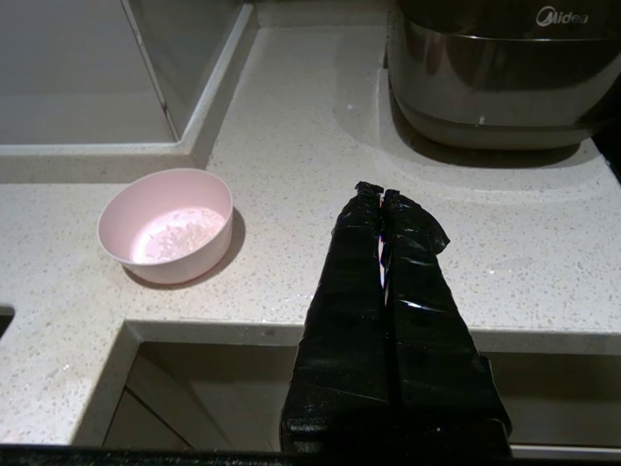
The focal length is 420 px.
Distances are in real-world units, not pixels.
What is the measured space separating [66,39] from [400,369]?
1.468 ft

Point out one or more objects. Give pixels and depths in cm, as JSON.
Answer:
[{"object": "bowl", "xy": [167, 226], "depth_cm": 44.0}]

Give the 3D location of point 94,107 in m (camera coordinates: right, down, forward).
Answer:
(-0.220, -0.128, 0.447)

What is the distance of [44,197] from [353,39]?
1.679ft

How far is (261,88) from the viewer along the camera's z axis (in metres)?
0.614

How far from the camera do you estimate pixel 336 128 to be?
53.4cm

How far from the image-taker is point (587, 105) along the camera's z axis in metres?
0.386

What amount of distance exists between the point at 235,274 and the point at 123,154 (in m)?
0.197

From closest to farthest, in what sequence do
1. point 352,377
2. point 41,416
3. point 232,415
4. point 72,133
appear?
point 352,377 → point 41,416 → point 72,133 → point 232,415

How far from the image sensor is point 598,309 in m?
0.339

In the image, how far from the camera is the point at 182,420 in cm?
51.2

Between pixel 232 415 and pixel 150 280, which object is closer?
pixel 150 280

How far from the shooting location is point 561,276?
0.364m

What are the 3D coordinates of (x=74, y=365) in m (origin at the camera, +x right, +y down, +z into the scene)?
(-0.186, 0.105, 0.342)

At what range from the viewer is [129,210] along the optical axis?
1.395ft

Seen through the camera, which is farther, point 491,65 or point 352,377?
point 491,65

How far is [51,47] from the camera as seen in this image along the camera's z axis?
405 millimetres

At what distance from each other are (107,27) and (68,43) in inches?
1.78
